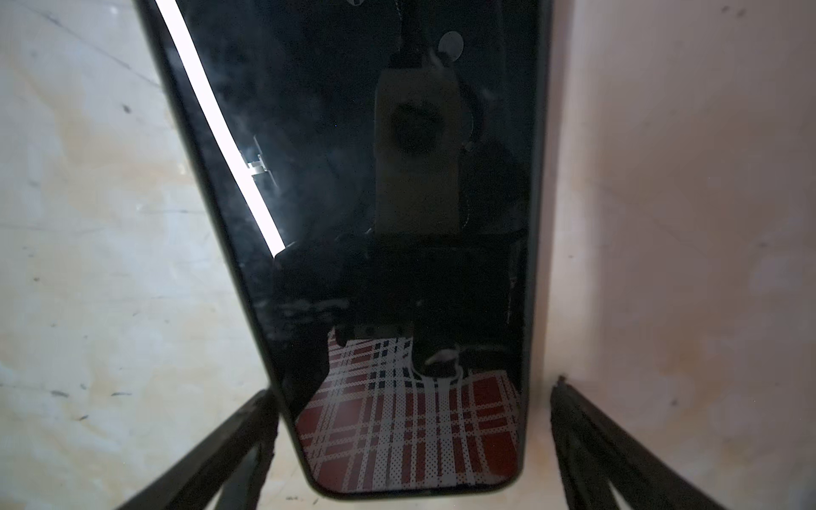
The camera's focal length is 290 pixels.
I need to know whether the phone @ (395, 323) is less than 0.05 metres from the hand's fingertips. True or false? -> true
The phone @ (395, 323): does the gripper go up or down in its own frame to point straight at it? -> up
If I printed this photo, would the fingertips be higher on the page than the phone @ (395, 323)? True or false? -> false
